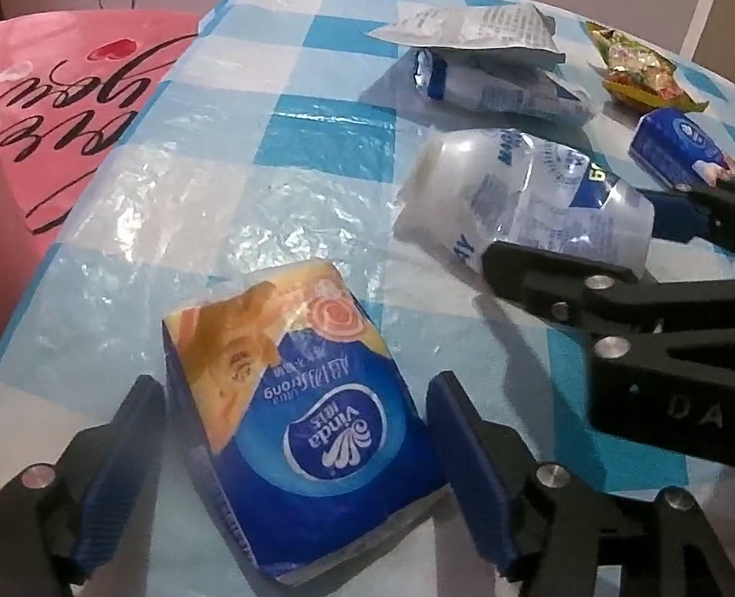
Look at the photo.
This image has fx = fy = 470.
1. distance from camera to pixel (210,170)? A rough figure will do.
Maybe 0.17 m.
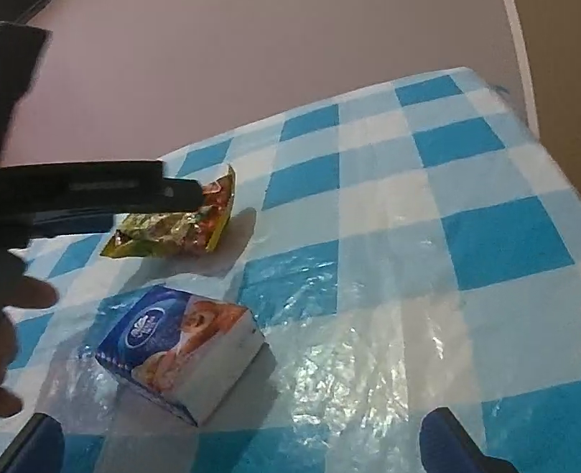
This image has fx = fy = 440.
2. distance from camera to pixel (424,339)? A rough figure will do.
Maybe 0.17 m.
